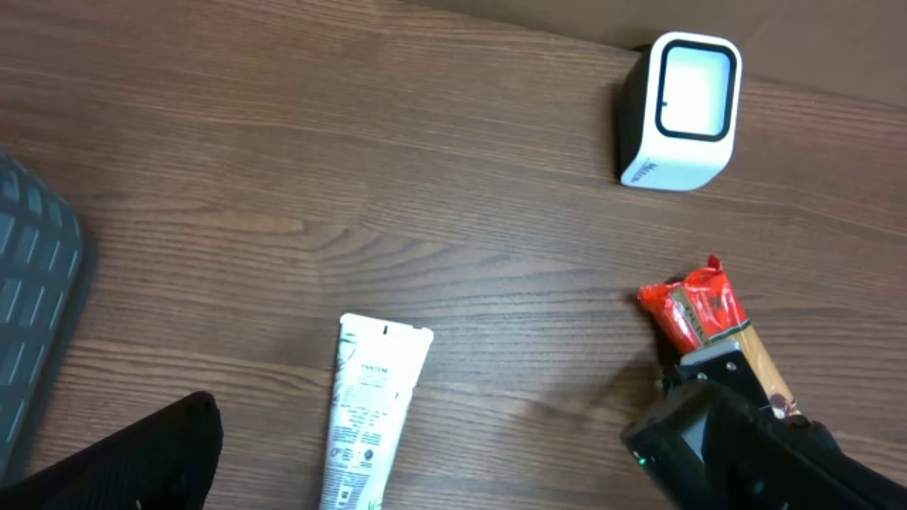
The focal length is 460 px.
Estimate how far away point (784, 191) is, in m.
0.49
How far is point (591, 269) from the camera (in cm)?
43.3
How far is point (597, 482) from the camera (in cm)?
38.4
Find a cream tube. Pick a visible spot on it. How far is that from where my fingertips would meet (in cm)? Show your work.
Where the fingertips would meet: pixel (452, 419), depth ≈ 9.5 cm
Cream tube: pixel (383, 349), depth ≈ 36.9 cm
Ahead = object depth − fingertip depth = 36.9 − 9.5 = 27.4 cm
Right of the fingertips ≈ -5.8 cm
Down from the fingertips ≈ 4.1 cm
Total distance = √(ahead² + right² + down²) = √(27.4² + (-5.8)² + 4.1²) = 28.3 cm
